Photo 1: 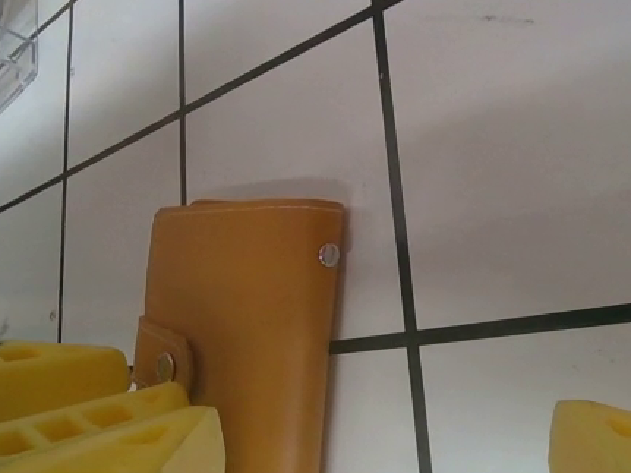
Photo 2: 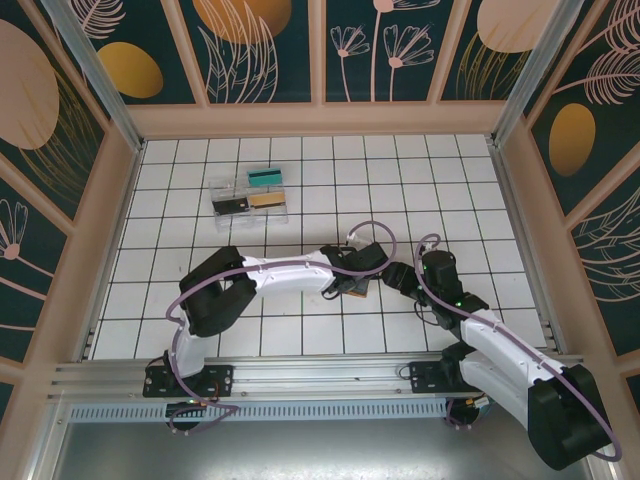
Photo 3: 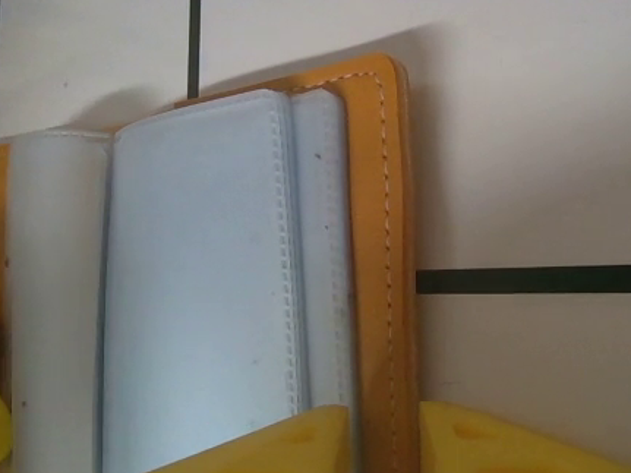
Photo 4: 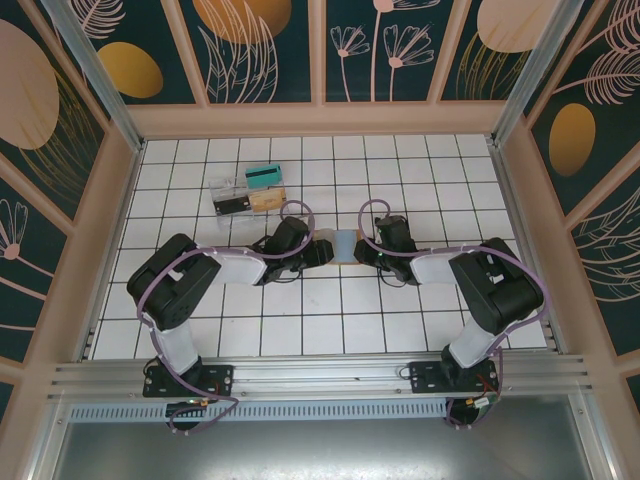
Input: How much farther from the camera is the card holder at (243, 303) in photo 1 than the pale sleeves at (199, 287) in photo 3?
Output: 6.0 centimetres
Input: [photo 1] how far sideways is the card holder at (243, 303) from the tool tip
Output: left 4.0 centimetres
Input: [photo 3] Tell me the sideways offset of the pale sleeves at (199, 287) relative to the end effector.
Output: left 3.5 centimetres
